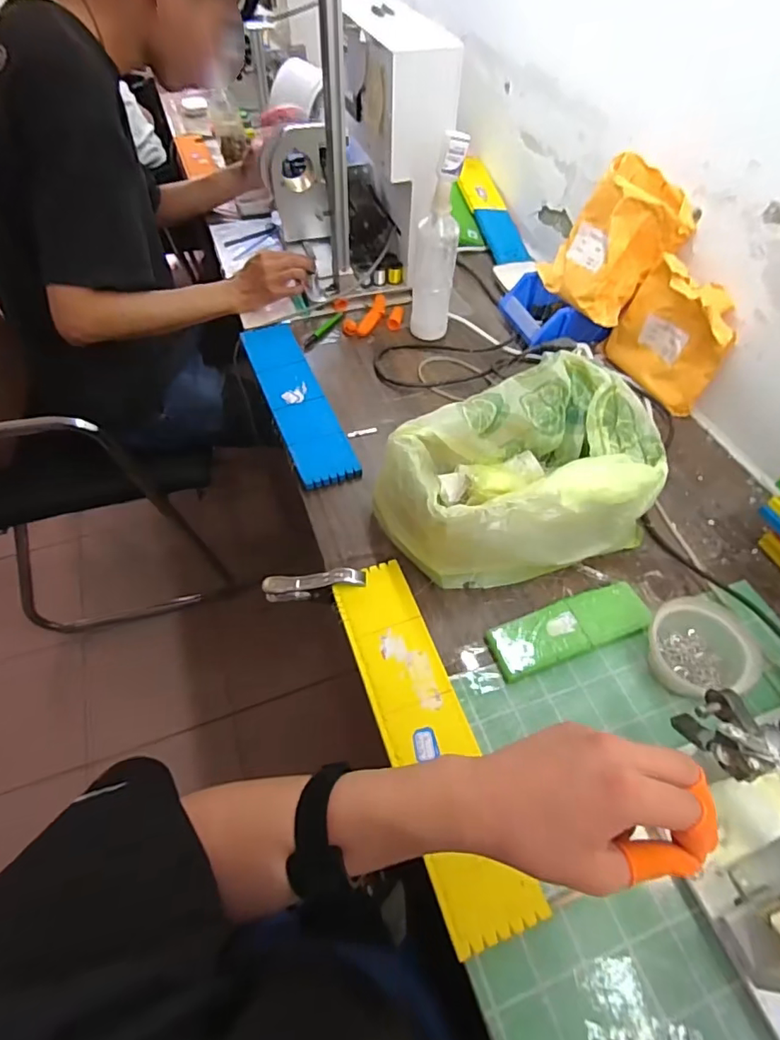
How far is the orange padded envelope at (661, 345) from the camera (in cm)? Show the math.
Opposite edges: (721, 286), (649, 395)
Physical span ~ 18.6 cm
Apparent span = sqrt((721 - 649)**2 + (395 - 286)**2) = 131 px
Focal length ~ 520 px
Depth = focal length * physical span / apparent span = 520 * 18.6 / 131 = 73.8 cm
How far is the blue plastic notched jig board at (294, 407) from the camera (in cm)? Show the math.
Opposite edges: (265, 327), (335, 484)
Physical span ~ 25.3 cm
Apparent span = sqrt((335 - 265)**2 + (484 - 327)**2) = 172 px
Depth = focal length * physical span / apparent span = 520 * 25.3 / 172 = 76.5 cm
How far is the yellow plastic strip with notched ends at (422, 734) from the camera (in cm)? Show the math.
Opposite edges: (365, 571), (511, 938)
Physical span ~ 37.7 cm
Apparent span = sqrt((511 - 365)**2 + (938 - 571)**2) = 395 px
Depth = focal length * physical span / apparent span = 520 * 37.7 / 395 = 49.6 cm
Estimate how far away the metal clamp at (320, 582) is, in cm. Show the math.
Opposite edges: (262, 591), (365, 578)
Physical span ~ 11.9 cm
Apparent span = sqrt((365 - 262)**2 + (591 - 578)**2) = 104 px
Depth = focal length * physical span / apparent span = 520 * 11.9 / 104 = 59.5 cm
